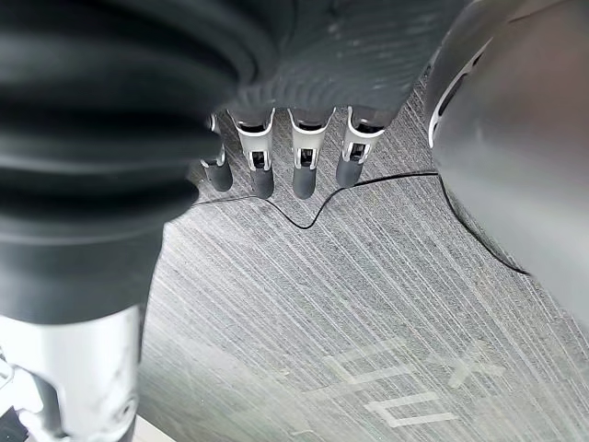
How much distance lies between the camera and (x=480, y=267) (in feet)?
2.37

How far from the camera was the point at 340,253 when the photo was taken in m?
0.81

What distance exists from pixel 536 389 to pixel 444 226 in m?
0.69

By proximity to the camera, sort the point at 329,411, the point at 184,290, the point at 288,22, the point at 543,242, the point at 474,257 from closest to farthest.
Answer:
the point at 288,22 < the point at 543,242 < the point at 474,257 < the point at 184,290 < the point at 329,411

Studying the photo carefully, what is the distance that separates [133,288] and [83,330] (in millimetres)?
12

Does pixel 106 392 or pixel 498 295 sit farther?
pixel 498 295

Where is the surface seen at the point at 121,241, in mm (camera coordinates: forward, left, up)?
(55, 30, -1)

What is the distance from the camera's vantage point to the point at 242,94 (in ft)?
0.27

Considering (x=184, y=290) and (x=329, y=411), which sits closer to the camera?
(x=184, y=290)

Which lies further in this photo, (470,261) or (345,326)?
(345,326)

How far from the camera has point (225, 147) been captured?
726 mm

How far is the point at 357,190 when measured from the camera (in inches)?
27.40

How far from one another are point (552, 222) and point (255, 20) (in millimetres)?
191

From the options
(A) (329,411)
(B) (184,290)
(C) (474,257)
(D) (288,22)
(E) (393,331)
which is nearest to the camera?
(D) (288,22)

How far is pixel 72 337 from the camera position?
0.187 ft

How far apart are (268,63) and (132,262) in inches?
2.16

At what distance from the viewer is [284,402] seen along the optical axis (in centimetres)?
142.2

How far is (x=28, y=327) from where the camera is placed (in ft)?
0.17

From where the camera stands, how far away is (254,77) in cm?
7.2

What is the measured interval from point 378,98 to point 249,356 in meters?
1.32

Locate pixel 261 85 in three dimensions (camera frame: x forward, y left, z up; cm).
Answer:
(8.1, 0.5, 4.2)

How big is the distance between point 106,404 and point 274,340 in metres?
1.14

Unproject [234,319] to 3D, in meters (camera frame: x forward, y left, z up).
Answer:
(1.140, 0.180, -0.329)
